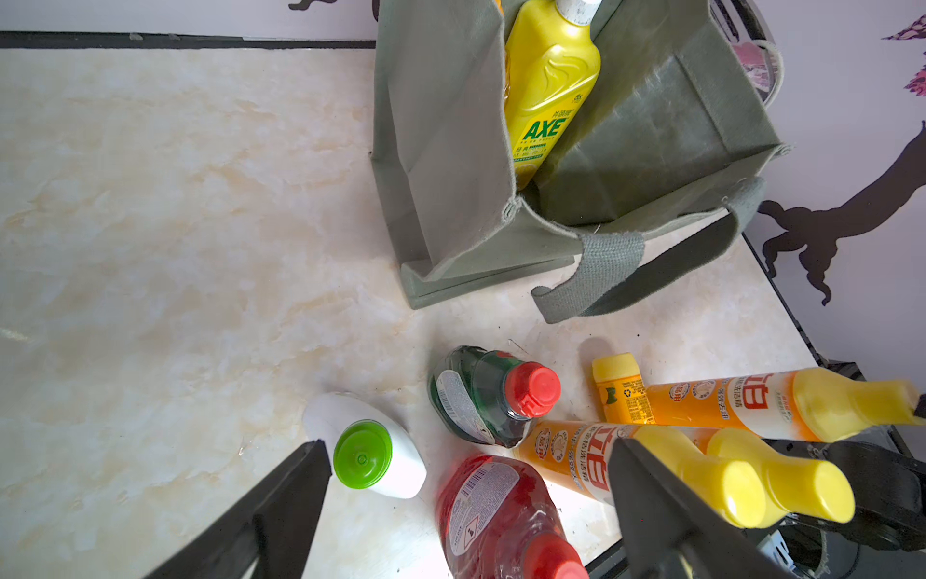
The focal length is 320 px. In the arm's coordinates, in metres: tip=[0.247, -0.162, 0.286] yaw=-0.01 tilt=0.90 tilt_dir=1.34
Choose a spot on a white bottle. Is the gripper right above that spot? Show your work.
White bottle: at (371, 451)
Going straight down, the gripper lands at: (415, 442)
Error right in the image ≈ -0.027 m
Error up in the image ≈ -0.001 m
Image right, in the arm's axes = (cos(yaw), sin(yaw)) = (cos(-0.01), sin(-0.01)) = (1.000, -0.010)
Image up, in the arm's axes = (-sin(yaw), cos(yaw)) = (0.010, 1.000)
Move = error right × image right + error up × image up = -0.027 × (1.000, -0.010) + (-0.001) × (0.010, 1.000) = (-0.027, -0.001) m
New position = tip + move = (0.247, -0.162) + (-0.027, -0.001) = (0.220, -0.163) m
Length of the move = √((-0.027)² + (-0.001)²) = 0.027 m
Lined up (within 0.02 m)? 0.027 ≥ 0.02, so no
